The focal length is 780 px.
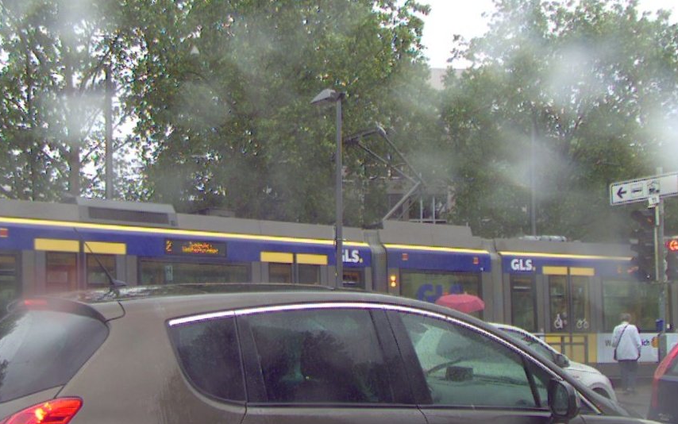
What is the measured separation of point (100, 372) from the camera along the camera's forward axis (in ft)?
8.49

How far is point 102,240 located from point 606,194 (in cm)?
1117

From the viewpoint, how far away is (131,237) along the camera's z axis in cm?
1257

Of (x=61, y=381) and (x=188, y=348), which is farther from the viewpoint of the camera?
(x=188, y=348)

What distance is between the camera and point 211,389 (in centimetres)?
283

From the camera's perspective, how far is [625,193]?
58.7 ft

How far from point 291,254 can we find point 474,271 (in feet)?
15.9

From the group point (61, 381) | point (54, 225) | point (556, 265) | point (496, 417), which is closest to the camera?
point (61, 381)

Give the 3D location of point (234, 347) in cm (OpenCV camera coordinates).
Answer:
(-39, 49, 290)

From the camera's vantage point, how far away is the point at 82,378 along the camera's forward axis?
2588 mm

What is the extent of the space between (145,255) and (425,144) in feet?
128

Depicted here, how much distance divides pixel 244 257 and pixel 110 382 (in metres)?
11.4

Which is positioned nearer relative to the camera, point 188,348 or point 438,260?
point 188,348

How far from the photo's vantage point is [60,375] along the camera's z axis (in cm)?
249

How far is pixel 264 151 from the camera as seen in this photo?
30230 millimetres

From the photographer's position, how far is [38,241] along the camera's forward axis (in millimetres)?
11463

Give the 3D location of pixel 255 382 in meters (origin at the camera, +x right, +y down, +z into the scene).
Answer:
(-0.31, 0.60, 2.83)

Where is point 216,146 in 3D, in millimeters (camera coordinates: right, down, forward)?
(-5722, -2917, 36085)

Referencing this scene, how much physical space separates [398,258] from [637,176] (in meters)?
5.30

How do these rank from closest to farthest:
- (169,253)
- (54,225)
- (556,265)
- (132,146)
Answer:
(54,225), (169,253), (556,265), (132,146)

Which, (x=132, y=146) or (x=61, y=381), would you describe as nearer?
(x=61, y=381)

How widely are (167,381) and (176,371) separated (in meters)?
0.05

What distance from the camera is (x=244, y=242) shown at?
13993mm
